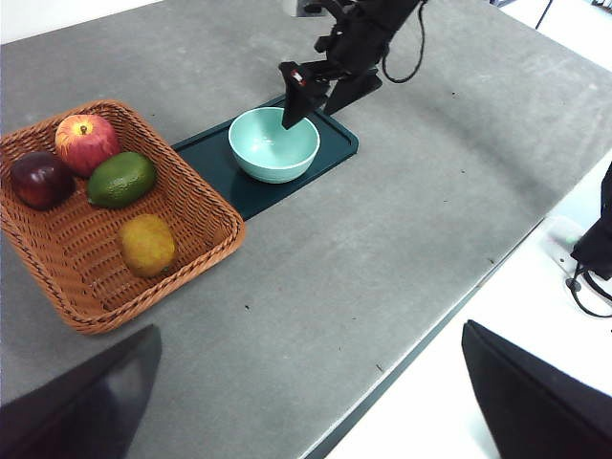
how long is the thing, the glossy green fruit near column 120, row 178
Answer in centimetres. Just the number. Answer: 8.3
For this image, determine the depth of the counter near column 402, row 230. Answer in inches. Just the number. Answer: 22.8
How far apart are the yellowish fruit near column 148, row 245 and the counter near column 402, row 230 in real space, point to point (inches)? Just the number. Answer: 12.5
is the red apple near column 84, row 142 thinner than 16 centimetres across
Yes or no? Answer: Yes
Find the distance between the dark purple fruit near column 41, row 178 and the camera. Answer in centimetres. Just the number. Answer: 48.5
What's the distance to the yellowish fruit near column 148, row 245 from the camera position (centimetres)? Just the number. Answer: 45.7
